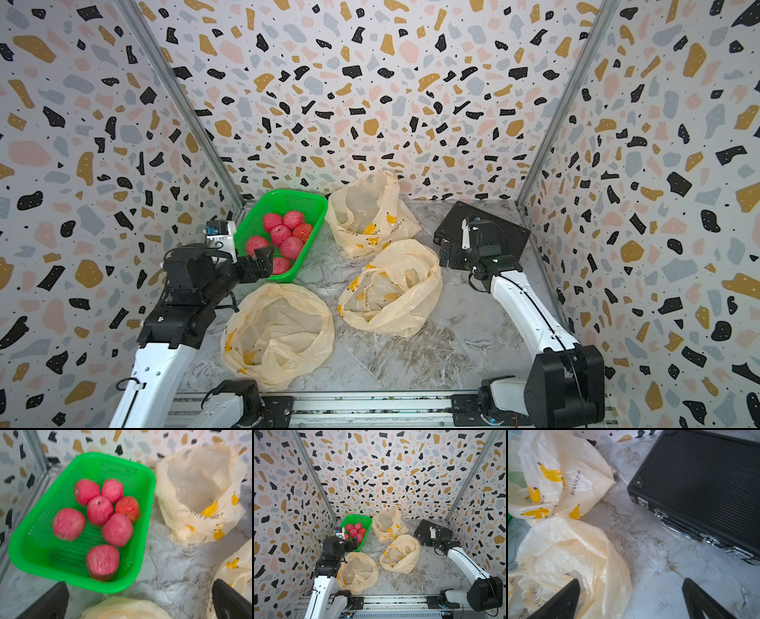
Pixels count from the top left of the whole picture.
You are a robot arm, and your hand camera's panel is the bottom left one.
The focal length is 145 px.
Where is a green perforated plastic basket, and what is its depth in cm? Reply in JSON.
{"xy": [25, 545], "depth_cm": 29.3}
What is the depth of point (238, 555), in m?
0.335
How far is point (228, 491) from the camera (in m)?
0.399
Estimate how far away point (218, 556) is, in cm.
43.9
